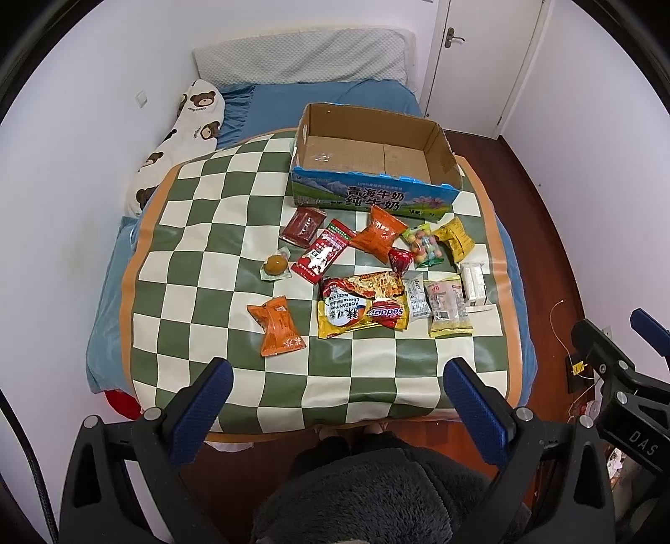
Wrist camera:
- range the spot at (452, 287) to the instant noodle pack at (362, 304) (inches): 7.8
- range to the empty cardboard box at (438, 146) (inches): 22.6
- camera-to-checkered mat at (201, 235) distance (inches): 19.9
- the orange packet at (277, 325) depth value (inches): 16.8
